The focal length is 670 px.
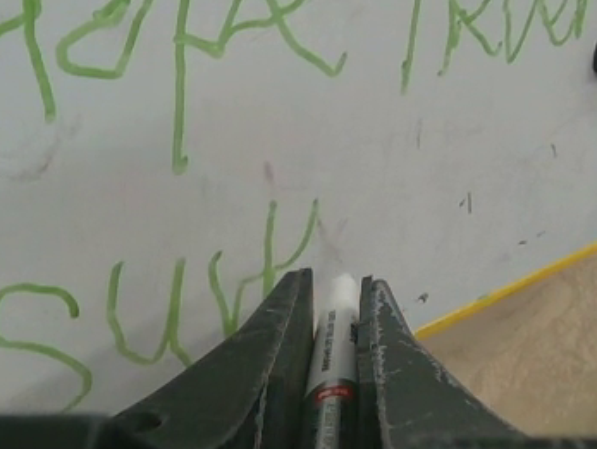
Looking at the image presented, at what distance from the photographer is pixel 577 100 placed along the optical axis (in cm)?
24.5

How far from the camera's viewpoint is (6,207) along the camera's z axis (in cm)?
15.7

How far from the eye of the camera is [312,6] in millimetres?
172

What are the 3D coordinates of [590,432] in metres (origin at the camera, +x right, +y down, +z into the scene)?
(0.200, 0.143, 0.449)

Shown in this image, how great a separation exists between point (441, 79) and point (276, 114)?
5.8cm

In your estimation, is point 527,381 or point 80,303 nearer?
point 80,303

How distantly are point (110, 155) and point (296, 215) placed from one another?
59mm

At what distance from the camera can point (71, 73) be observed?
0.494 feet

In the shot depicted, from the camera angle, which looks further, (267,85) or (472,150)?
(472,150)

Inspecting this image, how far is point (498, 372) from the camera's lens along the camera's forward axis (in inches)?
17.60

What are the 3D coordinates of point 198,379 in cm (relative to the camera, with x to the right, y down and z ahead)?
(-1.2, 2.0, 8.8)

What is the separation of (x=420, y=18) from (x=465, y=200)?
0.240 feet

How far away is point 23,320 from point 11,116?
0.170 feet

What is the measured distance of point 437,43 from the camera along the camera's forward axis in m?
0.198

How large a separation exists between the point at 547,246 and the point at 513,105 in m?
0.077

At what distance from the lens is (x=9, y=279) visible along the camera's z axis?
165 millimetres

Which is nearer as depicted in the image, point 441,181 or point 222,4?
point 222,4

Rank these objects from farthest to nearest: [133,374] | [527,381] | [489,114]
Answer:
[527,381] → [489,114] → [133,374]

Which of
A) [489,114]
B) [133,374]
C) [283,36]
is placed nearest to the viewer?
[283,36]

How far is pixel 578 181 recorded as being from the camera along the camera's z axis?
0.883ft

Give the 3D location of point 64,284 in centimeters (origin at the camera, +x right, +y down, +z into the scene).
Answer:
(-5.7, 1.4, 17.3)

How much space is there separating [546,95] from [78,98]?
163 millimetres

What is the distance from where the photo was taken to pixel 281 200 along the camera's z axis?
7.66 inches
